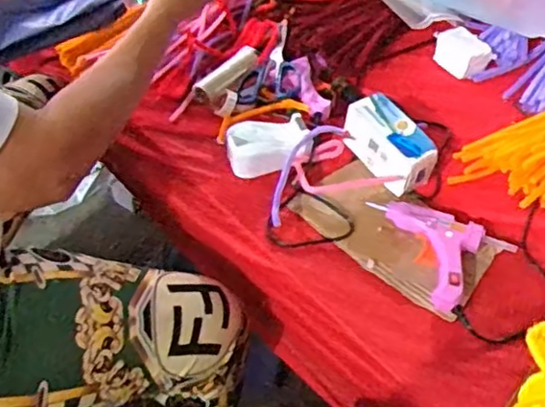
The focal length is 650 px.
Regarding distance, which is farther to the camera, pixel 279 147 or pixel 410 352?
pixel 279 147

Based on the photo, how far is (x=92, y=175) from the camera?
1.444 metres

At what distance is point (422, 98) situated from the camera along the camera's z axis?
2.722 feet

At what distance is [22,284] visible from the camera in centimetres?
66.0

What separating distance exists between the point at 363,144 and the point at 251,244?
0.175 metres

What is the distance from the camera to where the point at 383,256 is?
2.286 ft

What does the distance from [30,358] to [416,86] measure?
55.8 centimetres

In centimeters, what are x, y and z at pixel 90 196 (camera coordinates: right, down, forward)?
(-39.9, -1.7, 143.5)

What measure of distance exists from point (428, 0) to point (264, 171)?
1.119ft

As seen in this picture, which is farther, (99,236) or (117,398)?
(99,236)

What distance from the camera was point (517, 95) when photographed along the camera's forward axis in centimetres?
82.5

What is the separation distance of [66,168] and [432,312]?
0.375 m

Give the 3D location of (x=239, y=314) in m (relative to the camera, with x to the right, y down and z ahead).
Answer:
(-0.036, 0.120, 0.725)

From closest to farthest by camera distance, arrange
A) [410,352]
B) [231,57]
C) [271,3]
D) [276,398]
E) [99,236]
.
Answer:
1. [410,352]
2. [231,57]
3. [271,3]
4. [276,398]
5. [99,236]

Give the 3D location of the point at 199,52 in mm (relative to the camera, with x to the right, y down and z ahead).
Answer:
(-102, -212, 893)

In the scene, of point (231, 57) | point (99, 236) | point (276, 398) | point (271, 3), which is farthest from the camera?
point (99, 236)

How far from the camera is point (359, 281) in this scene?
0.659m

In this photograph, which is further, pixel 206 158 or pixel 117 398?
pixel 206 158

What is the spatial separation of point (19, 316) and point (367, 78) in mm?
506

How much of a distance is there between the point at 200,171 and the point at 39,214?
0.692 meters

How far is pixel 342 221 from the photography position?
0.724 meters

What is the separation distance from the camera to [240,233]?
73.2cm

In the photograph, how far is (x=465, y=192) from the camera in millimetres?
743
